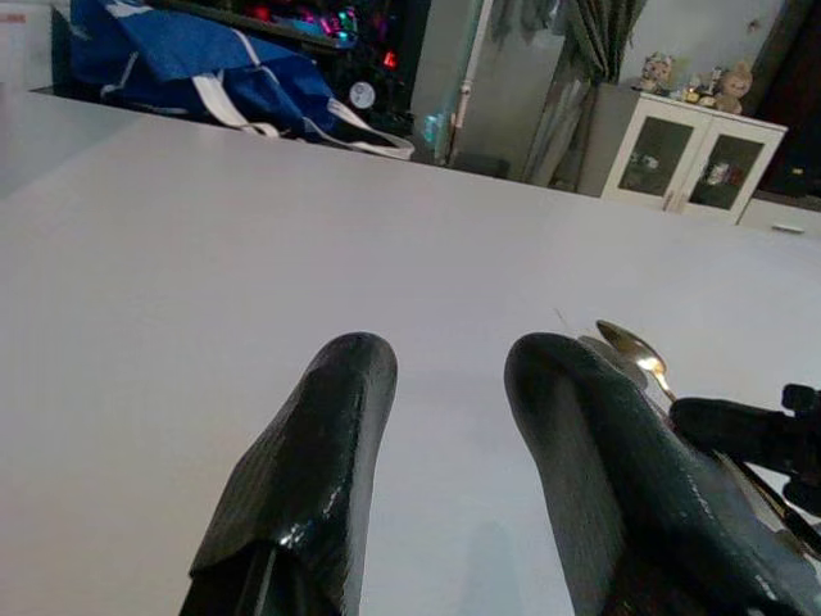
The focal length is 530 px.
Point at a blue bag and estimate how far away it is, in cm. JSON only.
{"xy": [158, 60], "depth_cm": 68.4}
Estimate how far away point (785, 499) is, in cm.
24.4
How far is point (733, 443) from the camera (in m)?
0.251
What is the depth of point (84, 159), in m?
0.468
